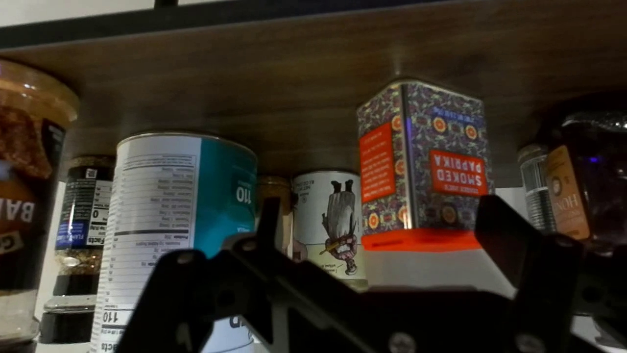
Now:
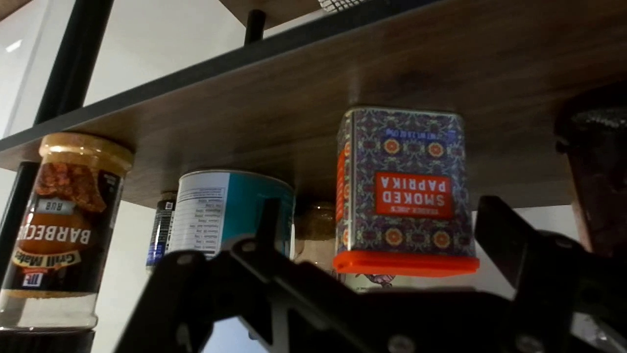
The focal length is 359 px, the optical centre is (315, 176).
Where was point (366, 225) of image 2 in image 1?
[427, 202]
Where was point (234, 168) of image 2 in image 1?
[204, 133]
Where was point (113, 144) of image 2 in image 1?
[60, 85]
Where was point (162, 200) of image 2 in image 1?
[79, 166]
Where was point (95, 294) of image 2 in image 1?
[34, 291]
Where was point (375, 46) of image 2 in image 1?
[467, 21]
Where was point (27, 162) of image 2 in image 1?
out of view
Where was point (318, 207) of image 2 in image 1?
[269, 182]
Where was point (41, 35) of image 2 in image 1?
out of view
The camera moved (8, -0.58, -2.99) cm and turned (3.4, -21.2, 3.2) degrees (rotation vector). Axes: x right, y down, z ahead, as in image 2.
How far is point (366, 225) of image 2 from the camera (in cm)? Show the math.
Same point in image 1: (427, 202)
Lens distortion: small
Corrected for the turn = (427, 202) rotated by (-3.4, 21.2, -3.2) degrees = (605, 220)
Shift in x = 605 - 366 = 239 px
Pixels from centre = 605 - 315 = 290 px
Depth = (focal length * move right - pixels from centre * move ahead) / shift = (359 * 8 - 290 * (-2.99)) / 239 = (2872 - (-867.1)) / 239 = 3739.1 / 239 = 15.6 cm
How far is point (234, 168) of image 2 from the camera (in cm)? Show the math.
Same point in image 1: (204, 133)
Lens distortion: small
Corrected for the turn = (204, 133) rotated by (-3.4, 21.2, -3.2) degrees = (339, 158)
Shift in x = 339 - 234 = 105 px
Pixels from centre = 339 - 315 = 24 px
Depth = (focal length * move right - pixels from centre * move ahead) / shift = (359 * 8 - 24 * (-2.99)) / 105 = (2872 - (-71.76)) / 105 = 2943.76 / 105 = 28.0 cm
